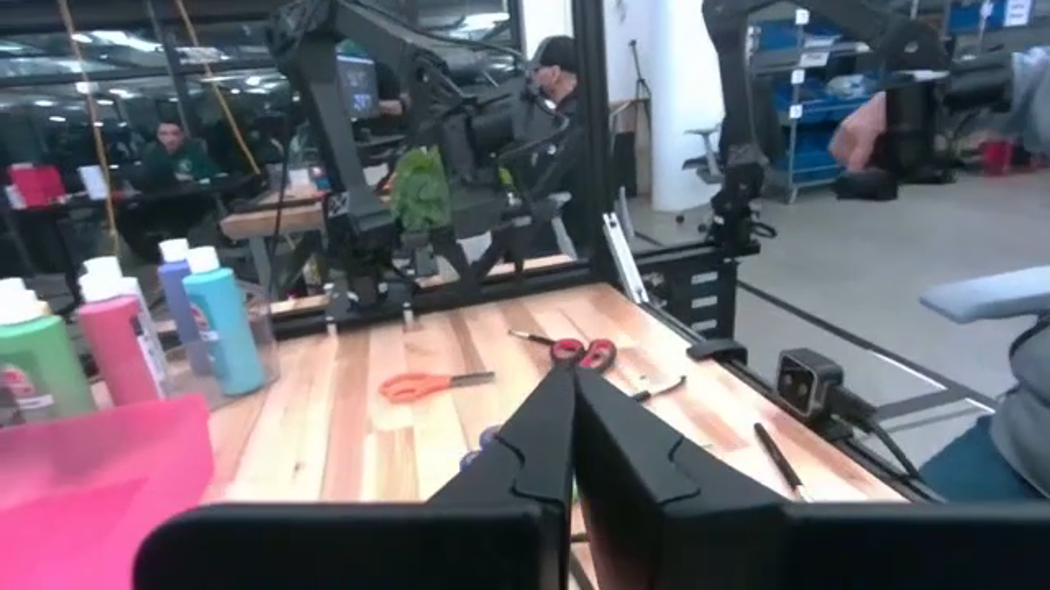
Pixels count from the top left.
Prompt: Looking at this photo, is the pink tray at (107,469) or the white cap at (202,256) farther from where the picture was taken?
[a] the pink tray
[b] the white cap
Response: b

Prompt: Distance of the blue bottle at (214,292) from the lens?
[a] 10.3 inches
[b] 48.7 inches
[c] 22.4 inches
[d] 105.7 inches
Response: c

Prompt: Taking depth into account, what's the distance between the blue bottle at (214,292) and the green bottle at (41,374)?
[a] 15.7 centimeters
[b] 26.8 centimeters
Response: a

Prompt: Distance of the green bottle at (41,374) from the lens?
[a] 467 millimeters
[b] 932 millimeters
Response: a

